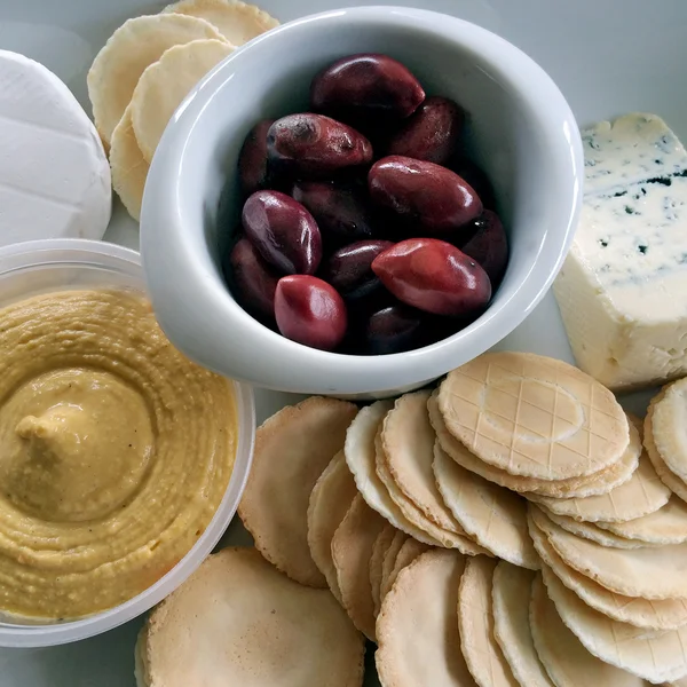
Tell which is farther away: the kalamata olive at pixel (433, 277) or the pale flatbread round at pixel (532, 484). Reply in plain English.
The pale flatbread round is farther.
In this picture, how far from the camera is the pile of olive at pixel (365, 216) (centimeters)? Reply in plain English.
Depth: 28.1 centimetres.
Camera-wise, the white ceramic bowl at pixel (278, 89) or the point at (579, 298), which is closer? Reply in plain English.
The white ceramic bowl at pixel (278, 89) is closer.
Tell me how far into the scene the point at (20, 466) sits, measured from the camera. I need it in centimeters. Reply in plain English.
Maybe 31.1 centimetres.
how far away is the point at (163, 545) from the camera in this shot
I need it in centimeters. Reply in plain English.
It's about 31.5 centimetres away.
